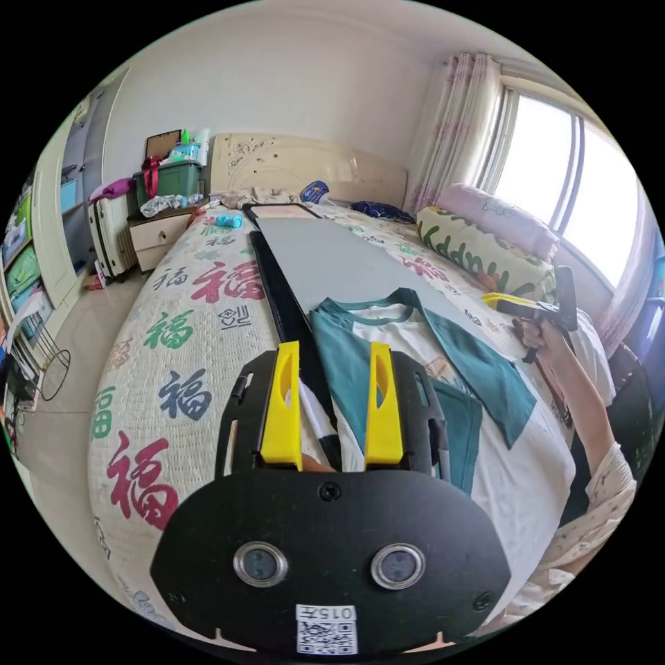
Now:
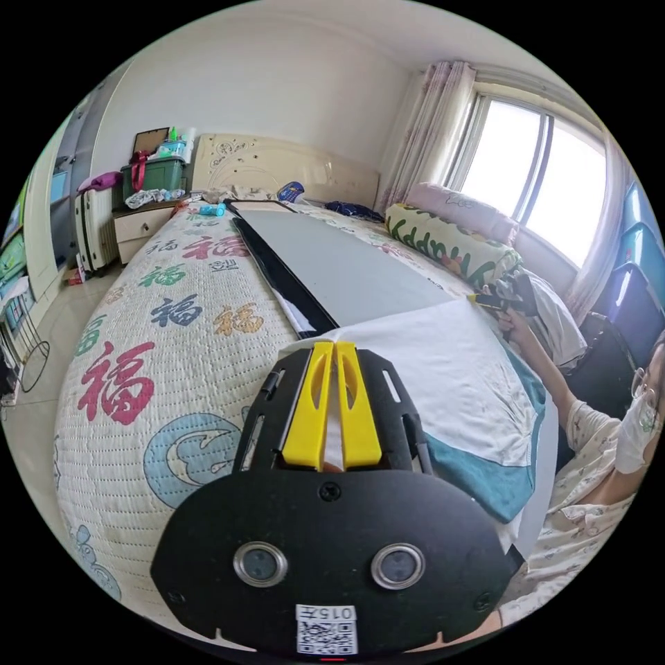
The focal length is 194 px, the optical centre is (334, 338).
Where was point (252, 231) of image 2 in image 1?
[268, 252]
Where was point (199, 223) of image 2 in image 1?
[214, 240]
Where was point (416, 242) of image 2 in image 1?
[450, 253]
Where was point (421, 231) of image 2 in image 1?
[456, 240]
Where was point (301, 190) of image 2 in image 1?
[326, 190]
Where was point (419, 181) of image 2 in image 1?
[451, 180]
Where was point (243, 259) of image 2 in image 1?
[257, 305]
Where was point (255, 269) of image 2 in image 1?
[270, 324]
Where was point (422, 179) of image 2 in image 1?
[454, 178]
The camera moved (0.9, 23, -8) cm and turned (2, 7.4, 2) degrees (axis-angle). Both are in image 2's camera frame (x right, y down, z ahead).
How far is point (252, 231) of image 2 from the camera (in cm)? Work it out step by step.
In image 1: (268, 252)
Lens distortion: too large to triangulate
Depth by eye ≈ 95.0 cm
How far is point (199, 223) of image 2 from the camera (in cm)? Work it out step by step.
In image 1: (214, 240)
Lens distortion: too large to triangulate
Depth by eye ≈ 103.4 cm
